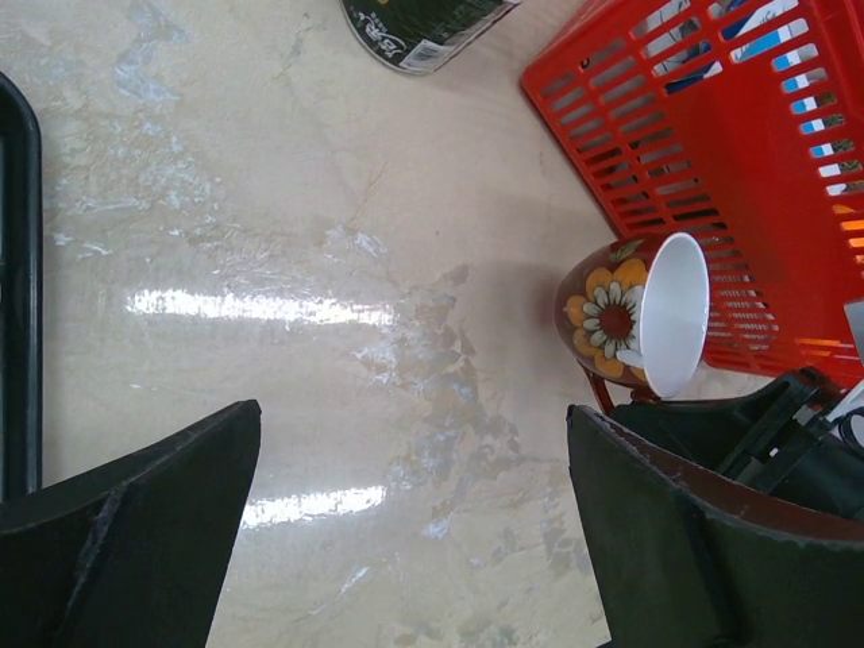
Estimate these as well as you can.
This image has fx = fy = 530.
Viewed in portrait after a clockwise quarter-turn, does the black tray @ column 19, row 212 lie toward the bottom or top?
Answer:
top
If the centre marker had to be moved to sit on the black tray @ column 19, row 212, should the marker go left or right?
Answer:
left
